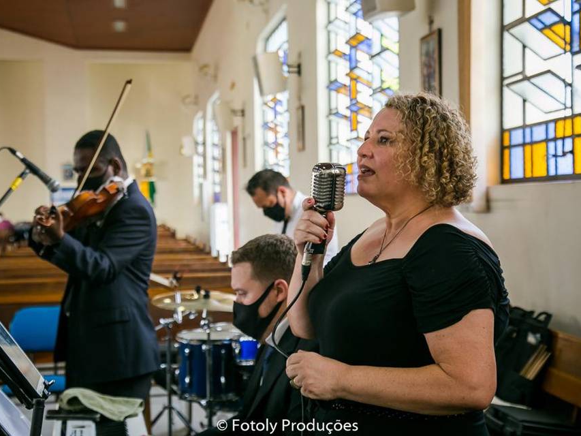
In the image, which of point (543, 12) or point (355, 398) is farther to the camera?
point (543, 12)

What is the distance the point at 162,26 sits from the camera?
1504 centimetres

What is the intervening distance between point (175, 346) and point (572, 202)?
140 inches

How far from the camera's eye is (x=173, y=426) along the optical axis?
204 inches

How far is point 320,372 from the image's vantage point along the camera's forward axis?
1.42m

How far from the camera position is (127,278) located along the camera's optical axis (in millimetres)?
3118

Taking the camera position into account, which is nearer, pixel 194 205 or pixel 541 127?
pixel 541 127

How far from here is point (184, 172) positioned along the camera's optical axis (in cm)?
1908

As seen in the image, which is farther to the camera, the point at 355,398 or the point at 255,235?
the point at 255,235

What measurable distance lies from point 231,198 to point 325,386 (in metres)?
10.3

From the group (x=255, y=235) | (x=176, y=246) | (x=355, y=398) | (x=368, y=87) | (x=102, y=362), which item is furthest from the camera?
(x=176, y=246)

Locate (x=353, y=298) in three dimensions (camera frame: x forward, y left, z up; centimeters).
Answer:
(142, -12, -15)

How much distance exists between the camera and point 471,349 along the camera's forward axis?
1.28m

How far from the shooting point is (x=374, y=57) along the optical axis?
5.43 meters

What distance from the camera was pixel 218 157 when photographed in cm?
1374

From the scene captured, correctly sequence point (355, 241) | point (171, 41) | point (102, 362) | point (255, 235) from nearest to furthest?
1. point (355, 241)
2. point (102, 362)
3. point (255, 235)
4. point (171, 41)

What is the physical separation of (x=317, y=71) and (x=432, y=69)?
2.53 metres

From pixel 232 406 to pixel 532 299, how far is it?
198cm

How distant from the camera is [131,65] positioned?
19452 mm

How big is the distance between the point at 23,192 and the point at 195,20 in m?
6.34

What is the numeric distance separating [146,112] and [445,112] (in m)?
18.6

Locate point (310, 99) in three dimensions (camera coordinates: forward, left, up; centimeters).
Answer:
(686, -18, 109)

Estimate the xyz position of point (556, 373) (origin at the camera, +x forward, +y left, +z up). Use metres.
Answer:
(2.84, -1.01, -0.59)
